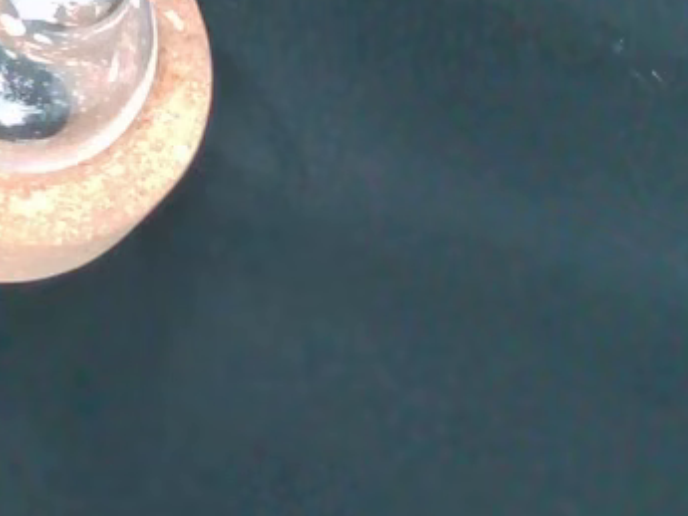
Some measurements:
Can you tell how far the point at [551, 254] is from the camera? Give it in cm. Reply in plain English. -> From the viewpoint of this photo, the point at [551, 254] is 30.8 centimeters away.
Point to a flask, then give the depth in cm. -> [8, 76], 21.9 centimeters
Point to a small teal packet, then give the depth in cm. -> I'd need a view that shows the small teal packet, and this one doesn't.
